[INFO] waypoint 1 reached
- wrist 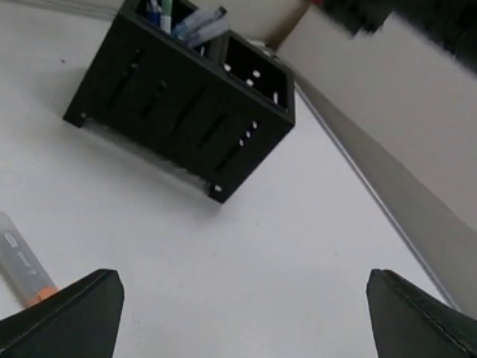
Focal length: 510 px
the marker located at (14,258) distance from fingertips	28.2 cm
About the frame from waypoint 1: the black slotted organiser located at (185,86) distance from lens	47.0 cm
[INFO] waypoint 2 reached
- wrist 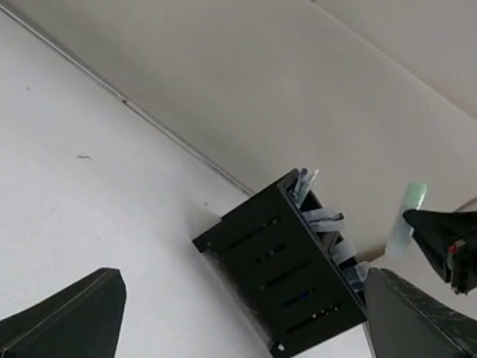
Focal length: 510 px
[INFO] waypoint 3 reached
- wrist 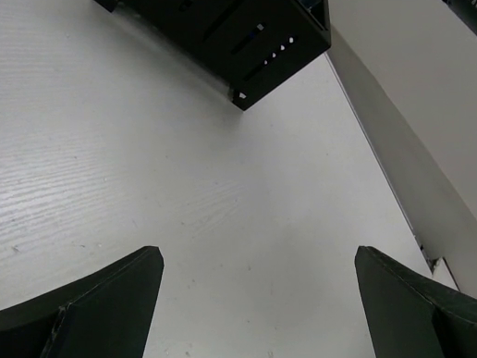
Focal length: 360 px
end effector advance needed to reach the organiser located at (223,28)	27.2 cm
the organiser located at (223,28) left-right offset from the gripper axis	left 3.9 cm
